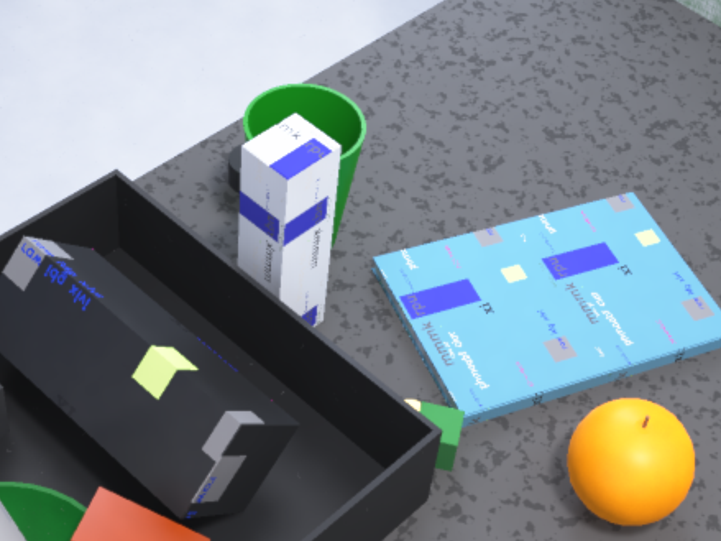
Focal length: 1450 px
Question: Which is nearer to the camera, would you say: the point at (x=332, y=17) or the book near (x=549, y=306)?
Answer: The book near (x=549, y=306).

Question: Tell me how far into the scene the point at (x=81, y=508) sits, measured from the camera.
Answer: Around 86 cm.

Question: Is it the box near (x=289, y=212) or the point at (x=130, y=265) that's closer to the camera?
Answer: The box near (x=289, y=212).

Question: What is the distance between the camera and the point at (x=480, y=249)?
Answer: Around 106 cm.

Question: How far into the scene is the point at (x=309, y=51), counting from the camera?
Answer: Around 234 cm.

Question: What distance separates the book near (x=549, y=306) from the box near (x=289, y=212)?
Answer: Around 23 cm.

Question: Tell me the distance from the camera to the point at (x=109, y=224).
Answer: Around 102 cm.

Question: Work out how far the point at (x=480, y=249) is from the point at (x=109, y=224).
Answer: Around 27 cm.

